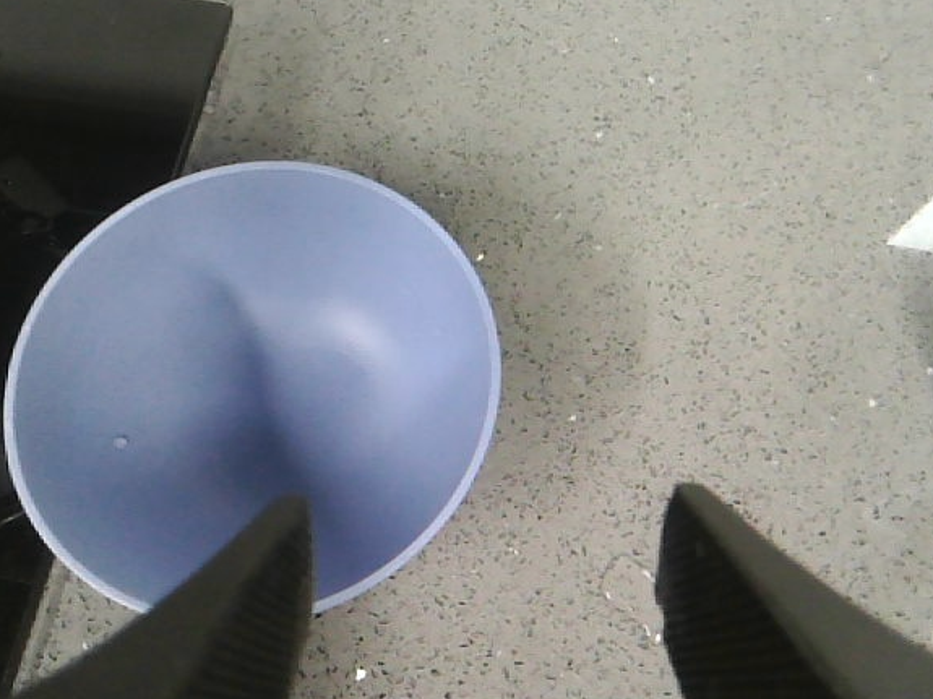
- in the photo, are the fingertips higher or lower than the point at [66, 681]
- In the photo, the fingertips appear higher than the point at [66, 681].
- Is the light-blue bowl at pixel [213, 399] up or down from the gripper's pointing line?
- Move down.
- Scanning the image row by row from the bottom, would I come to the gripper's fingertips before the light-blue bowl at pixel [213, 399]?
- Yes.
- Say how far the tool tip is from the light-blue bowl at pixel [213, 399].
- Distance is 217 millimeters.
